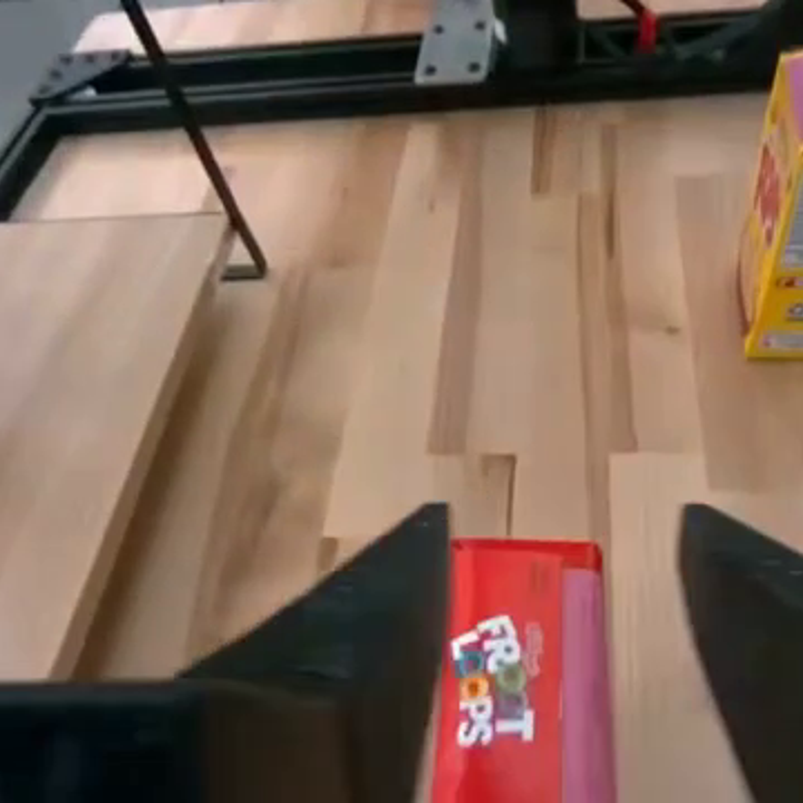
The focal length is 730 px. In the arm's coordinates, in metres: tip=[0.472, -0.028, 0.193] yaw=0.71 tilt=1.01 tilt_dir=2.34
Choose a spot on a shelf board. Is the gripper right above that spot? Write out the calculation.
Shelf board: at (7, 467)
Going straight down, the gripper lands at: (576, 679)
Offset right in the image ≈ -0.243 m
Offset up in the image ≈ 0.122 m
Image right, in the arm's axes = (cos(yaw), sin(yaw)) = (cos(0.71), sin(0.71)) = (0.758, 0.652)
Image up, in the arm's axes = (-sin(yaw), cos(yaw)) = (-0.652, 0.758)
Move = offset right × image right + offset up × image up = -0.243 × (0.758, 0.652) + 0.122 × (-0.652, 0.758) = (-0.264, -0.066) m
Target = tip + move = (0.472, -0.028) + (-0.264, -0.066) = (0.208, -0.094) m
Distance to move = √((-0.264)² + (-0.066)²) = 0.272 m
Lined up (within 0.02 m)? 0.272 ≥ 0.02, so no
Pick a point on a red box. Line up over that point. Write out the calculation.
Red box: at (523, 668)
Going straight down, the gripper lands at: (576, 679)
Offset right in the image ≈ -0.012 m
Offset up in the image ≈ 0.003 m
Image right, in the arm's axes = (cos(yaw), sin(yaw)) = (cos(0.71), sin(0.71)) = (0.758, 0.652)
Image up, in the arm's axes = (-sin(yaw), cos(yaw)) = (-0.652, 0.758)
Move = offset right × image right + offset up × image up = -0.012 × (0.758, 0.652) + 0.003 × (-0.652, 0.758) = (-0.011, -0.006) m
Target = tip + move = (0.472, -0.028) + (-0.011, -0.006) = (0.461, -0.034) m
Distance to move = √((-0.011)² + (-0.006)²) = 0.013 m
Lined up already (within 0.02 m)? 0.013 < 0.02, so yes
